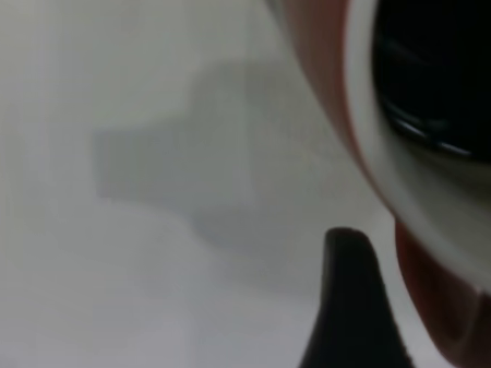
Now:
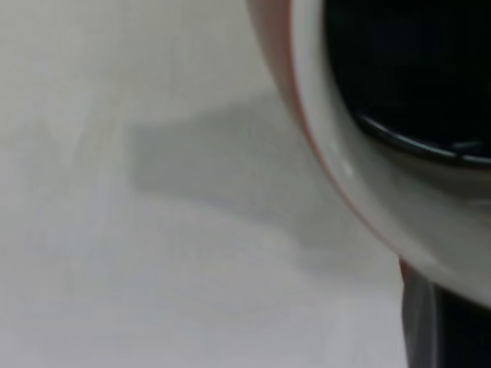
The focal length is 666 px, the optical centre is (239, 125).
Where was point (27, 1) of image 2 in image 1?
out of view
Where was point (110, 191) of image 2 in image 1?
out of view
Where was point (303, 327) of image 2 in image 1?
out of view
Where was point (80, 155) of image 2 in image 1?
out of view
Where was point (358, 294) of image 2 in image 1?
out of view
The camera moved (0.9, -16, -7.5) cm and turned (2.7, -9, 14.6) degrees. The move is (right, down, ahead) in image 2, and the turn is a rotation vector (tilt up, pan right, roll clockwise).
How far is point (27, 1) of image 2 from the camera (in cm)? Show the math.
Same point in image 1: out of view, so can't triangulate
Depth ≈ 18.3 cm
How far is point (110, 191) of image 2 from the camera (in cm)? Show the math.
Same point in image 1: out of view, so can't triangulate
Depth ≈ 20.6 cm
